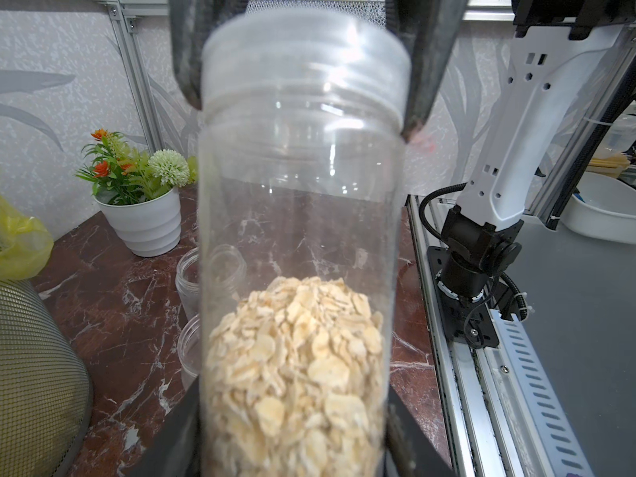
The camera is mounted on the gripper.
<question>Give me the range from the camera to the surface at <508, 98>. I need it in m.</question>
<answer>0.297 metres.</answer>
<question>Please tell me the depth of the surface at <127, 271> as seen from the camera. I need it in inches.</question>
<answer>The surface at <127, 271> sits about 17.8 inches away.</answer>
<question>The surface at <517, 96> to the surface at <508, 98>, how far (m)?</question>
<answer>I'd say 0.009 metres.</answer>
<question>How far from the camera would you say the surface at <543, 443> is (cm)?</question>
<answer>It's 31.5 centimetres away.</answer>
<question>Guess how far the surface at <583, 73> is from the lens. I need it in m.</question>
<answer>Depth: 0.262 metres.</answer>
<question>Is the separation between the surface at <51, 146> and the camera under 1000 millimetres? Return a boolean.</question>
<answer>true</answer>
